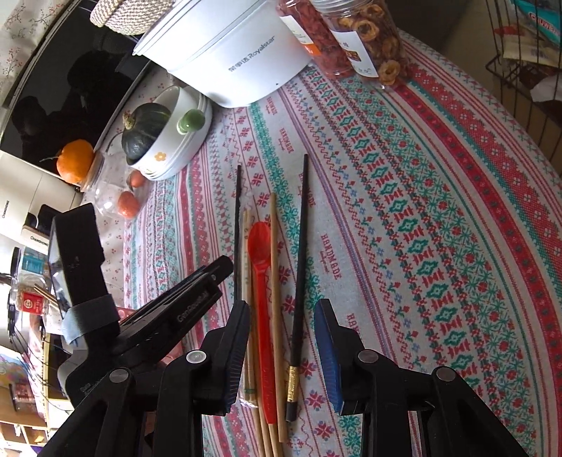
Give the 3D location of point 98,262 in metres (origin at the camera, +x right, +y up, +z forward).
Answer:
(-0.103, -0.014, 0.119)

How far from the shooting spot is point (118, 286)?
678mm

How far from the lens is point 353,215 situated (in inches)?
8.29

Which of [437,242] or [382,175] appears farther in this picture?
[382,175]

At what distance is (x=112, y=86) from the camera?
15.72 inches

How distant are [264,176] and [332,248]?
0.12 m

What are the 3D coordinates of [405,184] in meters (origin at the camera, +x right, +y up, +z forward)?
(0.098, 0.042, 0.189)

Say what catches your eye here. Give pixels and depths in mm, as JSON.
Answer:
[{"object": "wooden chopstick", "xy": [275, 267], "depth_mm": 234}, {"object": "red spoon", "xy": [260, 253], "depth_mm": 248}]

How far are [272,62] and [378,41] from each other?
13.8cm

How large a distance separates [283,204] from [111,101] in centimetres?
48.1

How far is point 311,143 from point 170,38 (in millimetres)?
199

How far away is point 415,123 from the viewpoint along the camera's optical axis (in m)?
0.20

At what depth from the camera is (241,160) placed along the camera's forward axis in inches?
12.34

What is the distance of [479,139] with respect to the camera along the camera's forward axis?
0.15 m

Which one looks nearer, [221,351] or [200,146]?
[221,351]

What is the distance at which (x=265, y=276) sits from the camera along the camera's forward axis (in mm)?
240

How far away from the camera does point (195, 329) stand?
281mm

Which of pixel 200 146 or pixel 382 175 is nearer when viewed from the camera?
pixel 382 175
